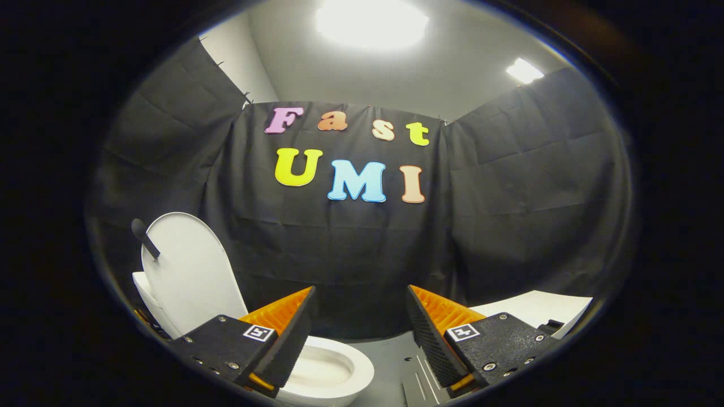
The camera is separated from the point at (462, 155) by 1119 mm.
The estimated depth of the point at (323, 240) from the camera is 956 mm.
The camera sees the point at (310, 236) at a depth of 948 mm.
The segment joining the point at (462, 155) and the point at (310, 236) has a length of 1142 mm.
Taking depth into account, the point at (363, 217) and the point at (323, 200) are 248 mm apart.
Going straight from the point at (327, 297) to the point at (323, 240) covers 360 mm.
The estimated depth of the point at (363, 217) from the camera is 1030 mm.
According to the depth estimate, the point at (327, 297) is 884 mm from the camera.
